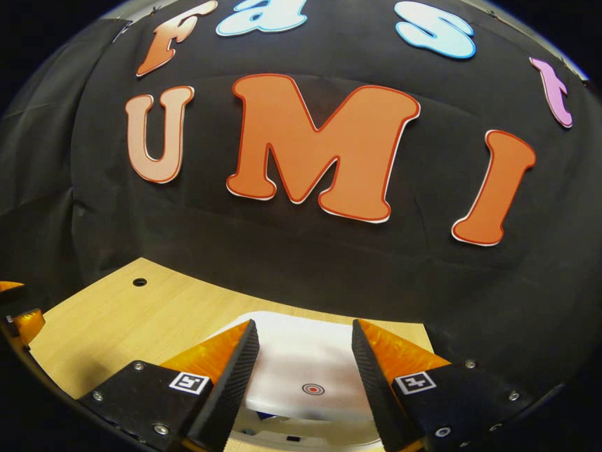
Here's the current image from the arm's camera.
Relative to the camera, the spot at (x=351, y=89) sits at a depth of 31.9 cm.
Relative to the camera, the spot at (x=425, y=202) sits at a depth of 39.3 cm.
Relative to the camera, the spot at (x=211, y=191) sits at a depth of 50.1 cm.
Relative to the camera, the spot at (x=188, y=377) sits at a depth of 6.3 cm.
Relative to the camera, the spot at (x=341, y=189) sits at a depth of 42.0 cm.
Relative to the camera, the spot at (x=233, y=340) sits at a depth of 11.3 cm.
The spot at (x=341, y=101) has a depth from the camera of 33.4 cm.
